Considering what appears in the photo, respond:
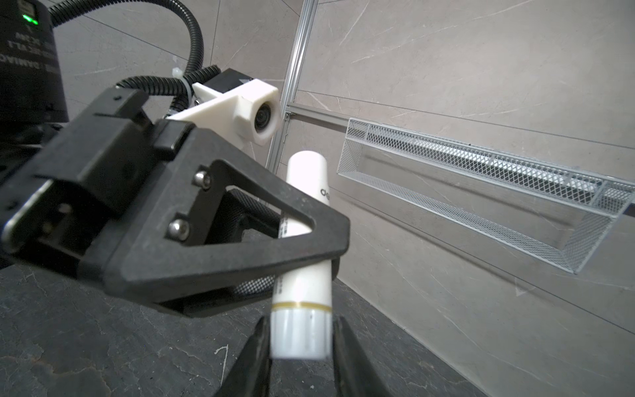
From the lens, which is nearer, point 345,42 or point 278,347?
point 278,347

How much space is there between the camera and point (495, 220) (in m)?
0.463

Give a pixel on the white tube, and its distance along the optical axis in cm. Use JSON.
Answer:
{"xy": [302, 275], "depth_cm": 8.8}

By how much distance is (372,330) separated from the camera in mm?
512

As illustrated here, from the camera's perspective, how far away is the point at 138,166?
0.085 metres

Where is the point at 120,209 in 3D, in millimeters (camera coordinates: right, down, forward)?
(-65, 4, 79)

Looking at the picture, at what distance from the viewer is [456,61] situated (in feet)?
1.644

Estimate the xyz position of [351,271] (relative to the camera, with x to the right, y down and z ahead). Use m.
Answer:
(0.145, 0.205, 0.672)

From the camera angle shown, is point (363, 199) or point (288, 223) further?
point (363, 199)

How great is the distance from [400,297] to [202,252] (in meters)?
0.621

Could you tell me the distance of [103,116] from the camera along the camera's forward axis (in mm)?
82

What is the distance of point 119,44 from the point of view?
0.470 meters

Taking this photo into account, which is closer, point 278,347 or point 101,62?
point 278,347

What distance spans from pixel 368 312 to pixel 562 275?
0.373 metres

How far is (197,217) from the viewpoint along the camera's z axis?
88 mm

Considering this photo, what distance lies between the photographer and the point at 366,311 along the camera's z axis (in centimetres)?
56.9

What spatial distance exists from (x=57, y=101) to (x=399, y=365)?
587 millimetres

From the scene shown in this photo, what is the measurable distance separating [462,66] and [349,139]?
11.17 inches
